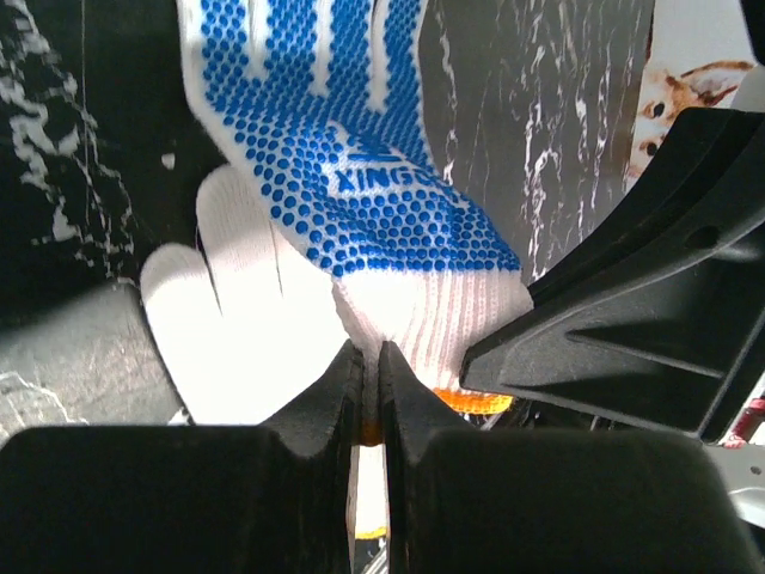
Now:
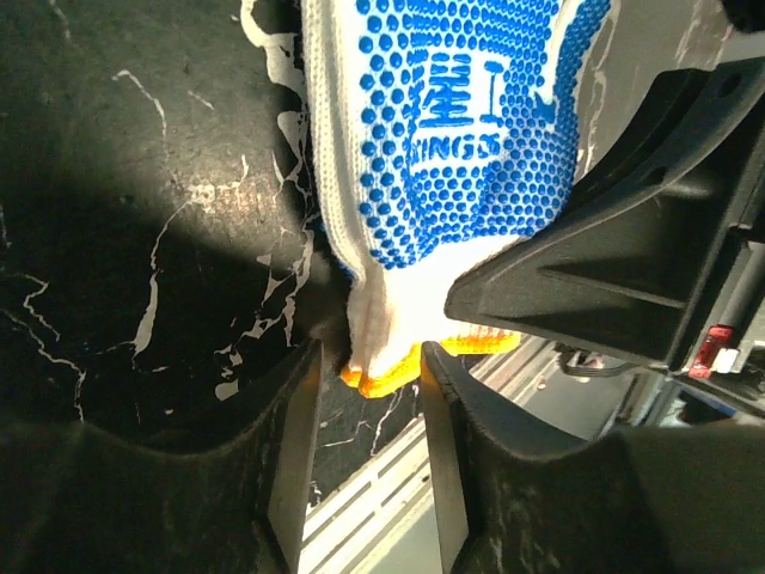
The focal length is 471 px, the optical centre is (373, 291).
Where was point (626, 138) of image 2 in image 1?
moved
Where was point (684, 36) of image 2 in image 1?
[531, 240]
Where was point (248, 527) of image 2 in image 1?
on the gripper
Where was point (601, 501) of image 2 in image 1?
on the gripper
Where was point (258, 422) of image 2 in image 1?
on the gripper
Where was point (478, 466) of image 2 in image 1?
on the gripper
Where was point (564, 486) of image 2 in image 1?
on the gripper
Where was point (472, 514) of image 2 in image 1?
on the gripper
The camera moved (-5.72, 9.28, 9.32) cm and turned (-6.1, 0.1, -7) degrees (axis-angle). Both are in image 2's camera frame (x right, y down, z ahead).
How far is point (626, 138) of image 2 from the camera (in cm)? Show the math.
Match in image 1: it moved, so can't triangulate
Depth by eye: about 17.7 cm
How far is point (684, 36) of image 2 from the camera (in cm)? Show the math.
Match in image 1: (531, 240)
Lens distortion: small
Corrected for the turn = (531, 240) rotated by (6.1, -0.1, 7) degrees = (541, 209)
Parallax in y = 209 - 36 = 173 px
Pixels from centre = 209 - 291 = -82 px
Depth = (focal length * move down - pixels from centre * move ahead) / parallax = (471 * 9.28 - (-82) * 9.32) / 173 = (4370.88 - (-764.24)) / 173 = 5135.12 / 173 = 29.7 cm
